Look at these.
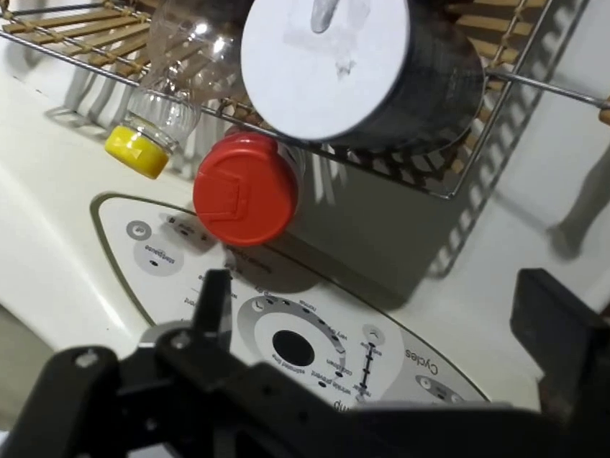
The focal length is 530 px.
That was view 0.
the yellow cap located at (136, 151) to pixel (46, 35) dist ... 12 centimetres
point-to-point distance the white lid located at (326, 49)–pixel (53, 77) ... 29 centimetres
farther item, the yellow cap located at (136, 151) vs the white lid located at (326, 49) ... the yellow cap
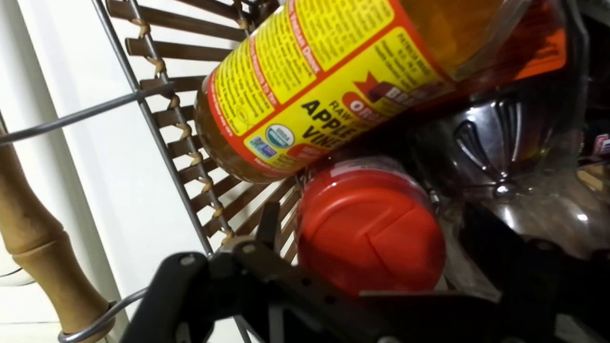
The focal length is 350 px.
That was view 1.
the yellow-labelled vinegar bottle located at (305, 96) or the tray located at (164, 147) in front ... the yellow-labelled vinegar bottle
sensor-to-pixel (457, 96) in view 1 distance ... 16 centimetres
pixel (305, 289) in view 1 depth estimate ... 9 centimetres
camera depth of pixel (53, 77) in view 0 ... 42 centimetres
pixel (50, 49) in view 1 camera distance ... 26 centimetres
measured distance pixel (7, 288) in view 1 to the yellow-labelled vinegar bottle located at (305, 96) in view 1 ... 36 centimetres
